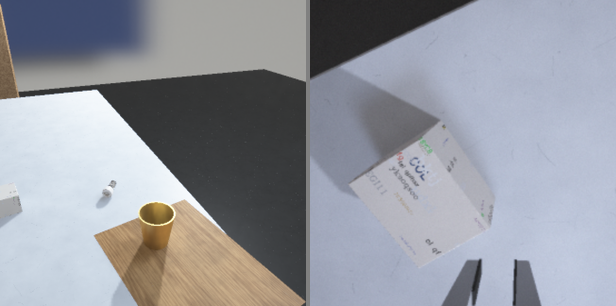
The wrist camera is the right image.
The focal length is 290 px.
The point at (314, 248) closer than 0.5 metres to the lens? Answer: Yes.
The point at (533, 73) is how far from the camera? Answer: The depth is 0.24 metres.
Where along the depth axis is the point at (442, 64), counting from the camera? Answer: The camera is 0.26 metres from the point at (442, 64).
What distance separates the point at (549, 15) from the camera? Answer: The camera is 0.22 metres from the point at (549, 15).
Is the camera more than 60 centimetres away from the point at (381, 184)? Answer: No.
